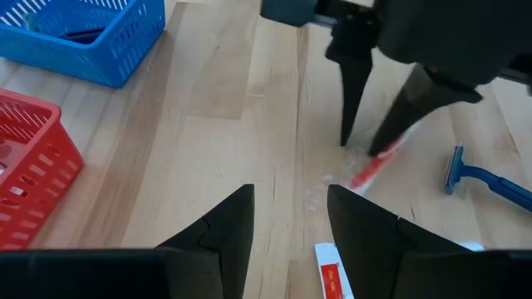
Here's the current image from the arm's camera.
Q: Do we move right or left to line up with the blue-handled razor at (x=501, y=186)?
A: Right
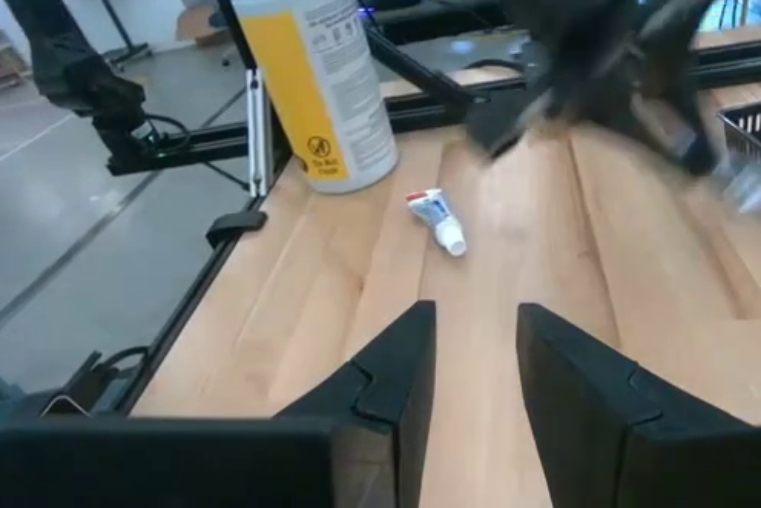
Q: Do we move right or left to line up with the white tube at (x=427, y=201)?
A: Left
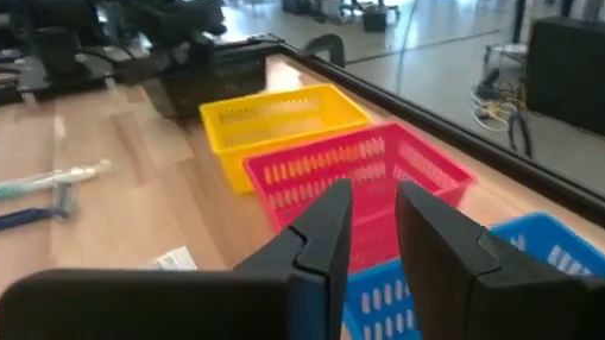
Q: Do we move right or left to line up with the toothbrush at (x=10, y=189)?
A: Left
